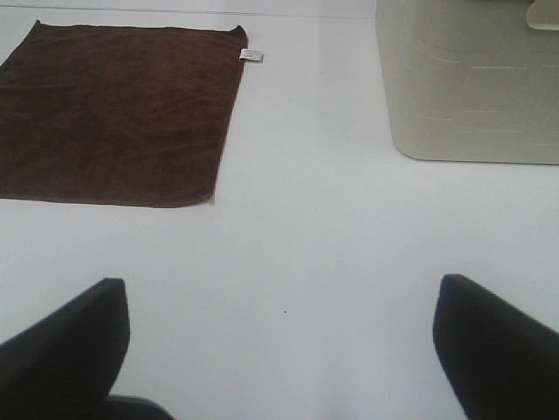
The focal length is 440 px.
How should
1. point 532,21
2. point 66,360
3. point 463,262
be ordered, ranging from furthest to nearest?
1. point 463,262
2. point 532,21
3. point 66,360

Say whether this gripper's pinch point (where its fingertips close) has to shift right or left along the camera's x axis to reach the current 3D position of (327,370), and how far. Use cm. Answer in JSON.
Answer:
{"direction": "right", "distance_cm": 3.3}

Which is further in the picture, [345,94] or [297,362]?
[345,94]

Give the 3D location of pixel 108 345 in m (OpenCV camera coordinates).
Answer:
(-0.042, 0.037, 0.108)

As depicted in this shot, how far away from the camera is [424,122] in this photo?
39.1 cm

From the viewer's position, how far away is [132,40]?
54.1 centimetres

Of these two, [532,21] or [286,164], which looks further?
[286,164]

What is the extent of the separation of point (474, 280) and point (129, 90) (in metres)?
0.390

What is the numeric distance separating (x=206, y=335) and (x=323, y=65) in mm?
343

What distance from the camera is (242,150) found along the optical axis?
434mm

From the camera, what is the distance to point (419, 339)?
12.51 inches

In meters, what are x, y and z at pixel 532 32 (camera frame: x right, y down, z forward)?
(0.178, -0.114, 0.312)

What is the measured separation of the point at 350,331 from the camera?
1.057ft

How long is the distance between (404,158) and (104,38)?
0.391 meters

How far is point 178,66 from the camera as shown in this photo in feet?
1.679

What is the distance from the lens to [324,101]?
0.482 meters

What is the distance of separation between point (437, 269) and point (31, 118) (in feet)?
1.366

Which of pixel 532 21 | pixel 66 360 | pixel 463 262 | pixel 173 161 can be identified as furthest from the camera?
pixel 173 161

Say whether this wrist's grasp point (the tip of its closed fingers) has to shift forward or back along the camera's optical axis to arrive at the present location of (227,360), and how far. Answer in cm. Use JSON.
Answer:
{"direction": "forward", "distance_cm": 18.8}

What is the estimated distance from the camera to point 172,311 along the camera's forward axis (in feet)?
1.085

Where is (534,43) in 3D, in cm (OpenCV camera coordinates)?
(18.4, -10.9, 31.9)

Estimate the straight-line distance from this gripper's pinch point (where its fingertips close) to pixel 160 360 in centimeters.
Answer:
22.3

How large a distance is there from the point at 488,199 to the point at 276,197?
0.191 metres

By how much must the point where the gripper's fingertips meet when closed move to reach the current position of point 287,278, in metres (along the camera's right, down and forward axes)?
(0.006, 0.035, 0.228)

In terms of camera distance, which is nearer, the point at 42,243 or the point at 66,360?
the point at 66,360

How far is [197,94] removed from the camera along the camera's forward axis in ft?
1.576

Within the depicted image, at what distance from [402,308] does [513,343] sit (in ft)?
0.845
